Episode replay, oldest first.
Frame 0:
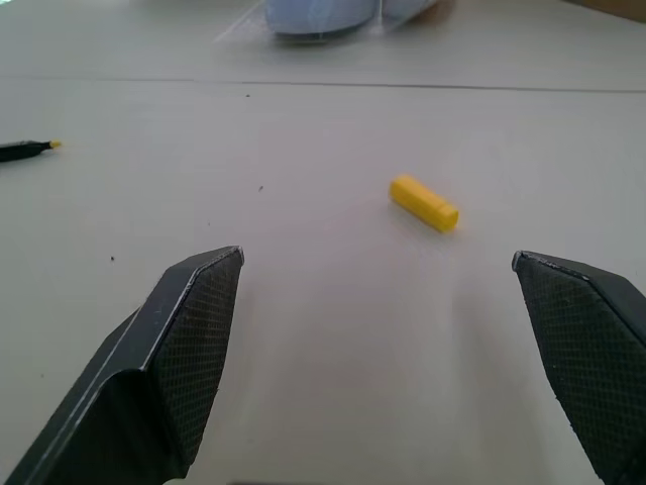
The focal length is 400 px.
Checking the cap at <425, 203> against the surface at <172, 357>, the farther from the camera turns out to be the cap at <425, 203>.
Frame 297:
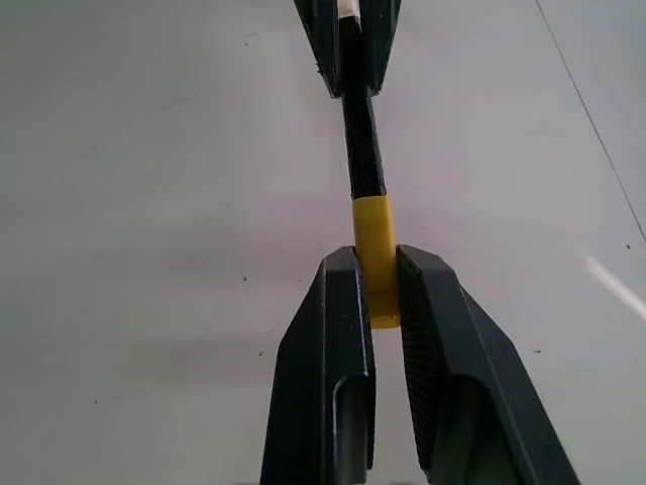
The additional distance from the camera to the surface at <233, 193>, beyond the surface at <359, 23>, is 2.2in.
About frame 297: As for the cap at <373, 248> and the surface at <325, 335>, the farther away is the cap at <373, 248>.
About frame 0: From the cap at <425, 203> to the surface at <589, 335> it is 4.1in.
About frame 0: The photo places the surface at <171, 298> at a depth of 2.7in.
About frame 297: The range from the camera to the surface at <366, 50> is 4.4in.
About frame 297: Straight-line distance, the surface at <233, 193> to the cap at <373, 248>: 3.8in.
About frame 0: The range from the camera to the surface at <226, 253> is 3.6in.
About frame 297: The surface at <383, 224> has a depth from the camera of 3.7in.
